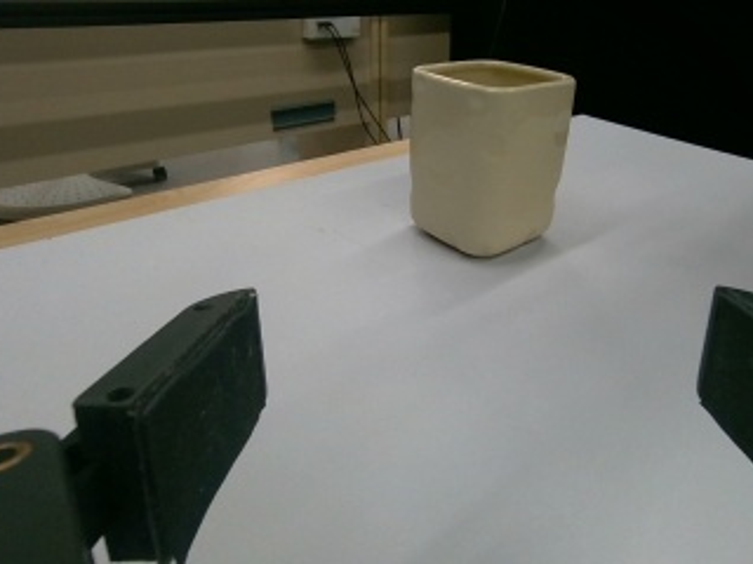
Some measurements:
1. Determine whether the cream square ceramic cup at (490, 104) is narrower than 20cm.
yes
